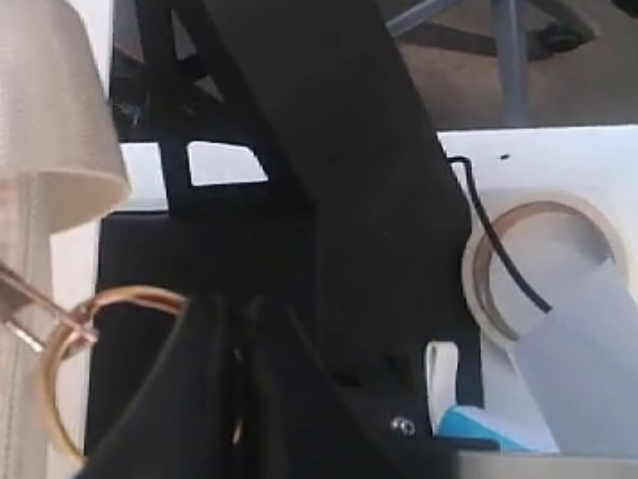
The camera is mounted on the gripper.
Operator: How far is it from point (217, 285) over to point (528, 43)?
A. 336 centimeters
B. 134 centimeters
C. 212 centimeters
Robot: B
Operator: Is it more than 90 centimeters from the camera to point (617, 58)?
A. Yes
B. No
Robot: A
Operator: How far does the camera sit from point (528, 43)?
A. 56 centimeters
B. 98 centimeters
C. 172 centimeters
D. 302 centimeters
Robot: C
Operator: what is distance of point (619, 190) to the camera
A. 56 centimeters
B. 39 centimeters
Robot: A
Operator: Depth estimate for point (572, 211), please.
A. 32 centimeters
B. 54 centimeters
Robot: B
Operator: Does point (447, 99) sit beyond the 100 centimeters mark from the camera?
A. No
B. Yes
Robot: B
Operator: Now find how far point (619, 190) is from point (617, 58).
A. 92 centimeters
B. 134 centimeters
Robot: B
